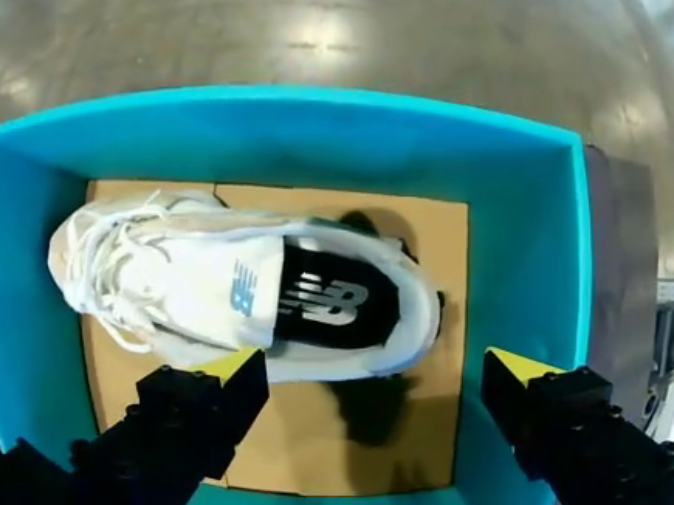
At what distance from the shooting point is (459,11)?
1106 millimetres

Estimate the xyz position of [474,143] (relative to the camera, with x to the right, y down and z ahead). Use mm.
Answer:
(68, -54, 145)

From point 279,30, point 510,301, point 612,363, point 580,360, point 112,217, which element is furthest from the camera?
point 279,30

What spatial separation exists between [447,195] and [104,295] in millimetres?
250

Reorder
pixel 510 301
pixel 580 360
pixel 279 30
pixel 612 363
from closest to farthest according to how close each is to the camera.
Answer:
1. pixel 580 360
2. pixel 510 301
3. pixel 612 363
4. pixel 279 30

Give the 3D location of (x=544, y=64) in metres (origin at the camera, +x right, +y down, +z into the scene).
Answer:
(0.967, -0.897, 1.125)

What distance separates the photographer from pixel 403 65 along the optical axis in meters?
1.077

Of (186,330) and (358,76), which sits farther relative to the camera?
(358,76)

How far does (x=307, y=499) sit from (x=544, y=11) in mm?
2130

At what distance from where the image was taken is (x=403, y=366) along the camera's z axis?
141mm

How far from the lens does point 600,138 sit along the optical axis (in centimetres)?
113.4

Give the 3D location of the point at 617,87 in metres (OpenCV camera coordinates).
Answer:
(1.583, -0.941, 1.161)

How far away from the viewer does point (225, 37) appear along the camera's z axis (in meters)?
1.038

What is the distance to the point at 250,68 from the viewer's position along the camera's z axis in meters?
1.042

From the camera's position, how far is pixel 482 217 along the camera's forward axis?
9.10 inches

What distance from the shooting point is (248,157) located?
18.7 cm

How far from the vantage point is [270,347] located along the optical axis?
0.176 meters

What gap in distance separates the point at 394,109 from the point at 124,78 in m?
1.437

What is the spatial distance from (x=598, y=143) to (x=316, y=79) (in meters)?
1.344

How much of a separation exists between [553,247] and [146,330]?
22.1cm

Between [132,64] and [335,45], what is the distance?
0.874m

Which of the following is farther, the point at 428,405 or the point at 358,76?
the point at 358,76

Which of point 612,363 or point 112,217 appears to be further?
point 612,363
